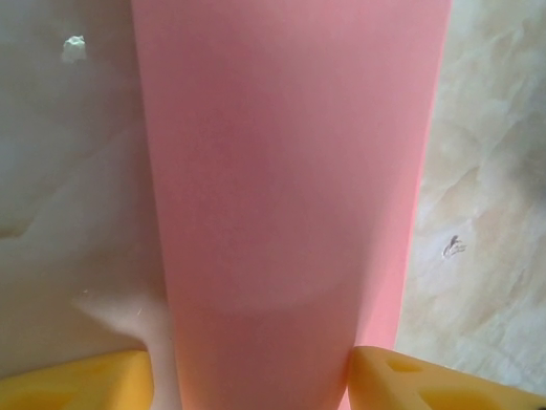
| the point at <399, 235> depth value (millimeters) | 124 |
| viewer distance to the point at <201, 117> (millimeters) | 73 |
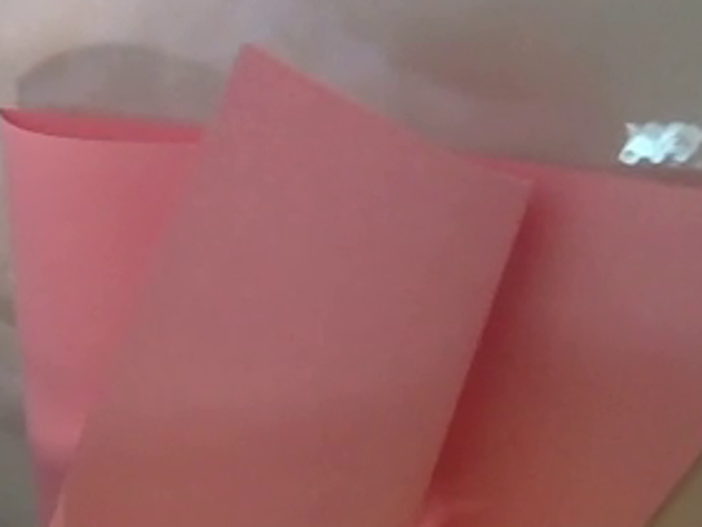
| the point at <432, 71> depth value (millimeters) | 82 |
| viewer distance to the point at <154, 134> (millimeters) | 99 |
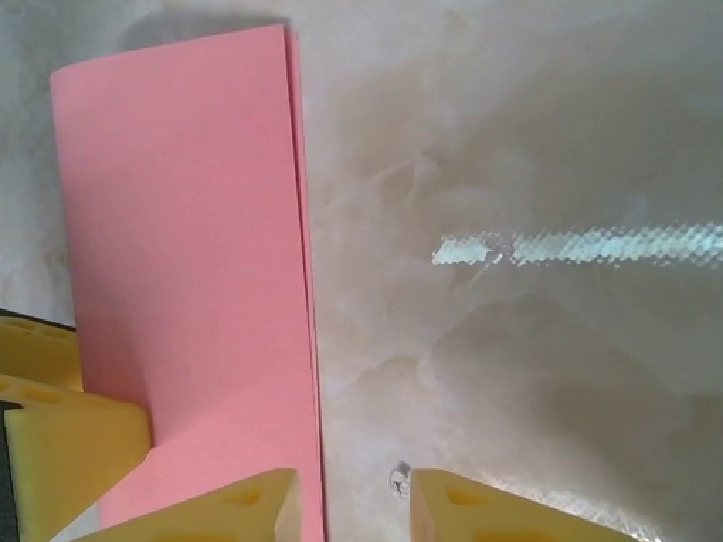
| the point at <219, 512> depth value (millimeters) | 72 |
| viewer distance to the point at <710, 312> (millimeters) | 86 |
